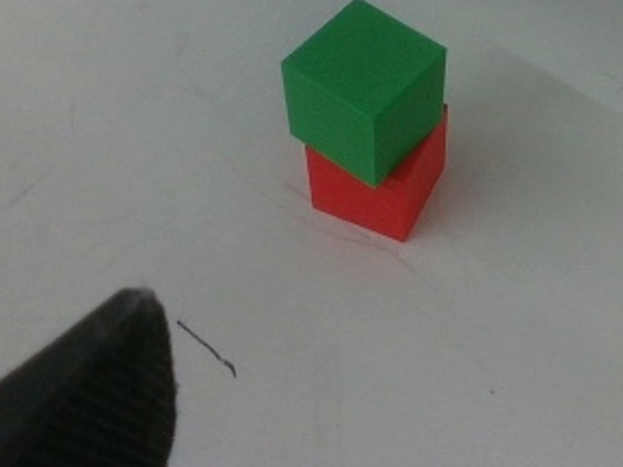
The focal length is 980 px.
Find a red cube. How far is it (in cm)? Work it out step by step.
Pixel: (383, 206)
Edge pixels: (315, 206), (442, 169)
Apparent span = sqrt((442 - 315)^2 + (206 - 169)^2) = 132 px
Physical span: about 6.5 cm
Distance from the camera = focal length * physical span / apparent span = 980 * 6.5 / 132 = 48.3 cm
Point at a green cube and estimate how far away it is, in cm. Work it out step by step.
Pixel: (364, 72)
Edge pixels: (310, 143), (418, 35)
Apparent span = sqrt((418 - 310)^2 + (143 - 35)^2) = 153 px
Physical span: about 6.9 cm
Distance from the camera = focal length * physical span / apparent span = 980 * 6.9 / 153 = 44.2 cm
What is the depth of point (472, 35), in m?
0.554
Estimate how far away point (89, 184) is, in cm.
48.7
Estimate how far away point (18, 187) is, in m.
0.486
